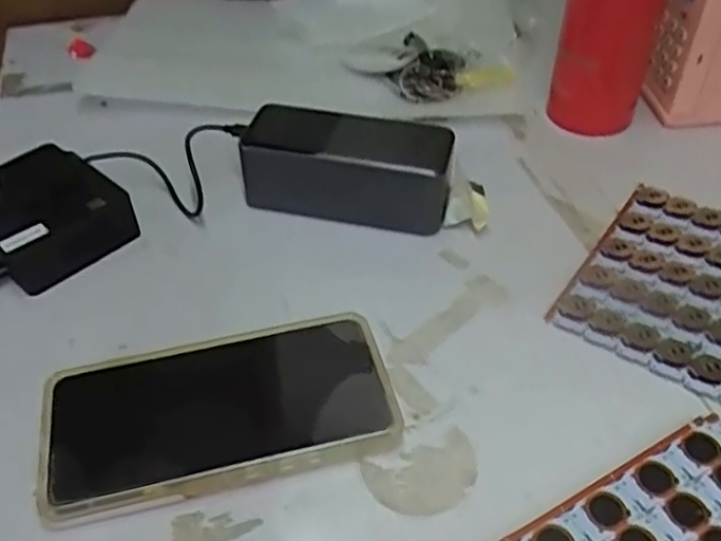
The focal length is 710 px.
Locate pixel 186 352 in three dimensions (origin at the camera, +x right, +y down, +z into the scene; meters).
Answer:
(-0.092, 0.043, 0.375)

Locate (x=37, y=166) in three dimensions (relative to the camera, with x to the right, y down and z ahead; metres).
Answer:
(-0.201, -0.065, 0.443)

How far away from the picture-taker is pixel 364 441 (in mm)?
336

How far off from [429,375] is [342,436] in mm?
62

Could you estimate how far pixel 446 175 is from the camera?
44.3 centimetres

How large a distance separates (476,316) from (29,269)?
0.859 ft

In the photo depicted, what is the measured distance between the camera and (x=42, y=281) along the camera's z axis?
41.9cm

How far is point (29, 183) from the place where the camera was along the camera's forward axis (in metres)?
0.436

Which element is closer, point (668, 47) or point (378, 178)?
point (378, 178)

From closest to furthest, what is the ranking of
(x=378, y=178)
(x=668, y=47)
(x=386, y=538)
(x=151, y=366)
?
(x=386, y=538), (x=151, y=366), (x=378, y=178), (x=668, y=47)

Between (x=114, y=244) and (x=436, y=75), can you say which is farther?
(x=436, y=75)

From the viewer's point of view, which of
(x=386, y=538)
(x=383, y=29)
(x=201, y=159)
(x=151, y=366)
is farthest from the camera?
(x=383, y=29)

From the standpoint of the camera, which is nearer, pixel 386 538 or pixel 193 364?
pixel 386 538

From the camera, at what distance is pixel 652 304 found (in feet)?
1.347

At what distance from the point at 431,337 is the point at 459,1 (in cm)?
46.1

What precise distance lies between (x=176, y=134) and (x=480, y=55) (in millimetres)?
273

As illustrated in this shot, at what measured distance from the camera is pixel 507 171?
0.489 m

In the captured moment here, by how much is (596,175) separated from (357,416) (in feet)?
0.912

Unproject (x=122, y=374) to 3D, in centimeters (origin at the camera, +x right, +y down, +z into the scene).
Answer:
(-12.3, 5.4, 36.7)

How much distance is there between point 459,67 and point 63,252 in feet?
1.079

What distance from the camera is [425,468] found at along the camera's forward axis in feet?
1.102

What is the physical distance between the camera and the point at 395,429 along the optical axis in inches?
13.41

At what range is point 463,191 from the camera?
45.5 cm
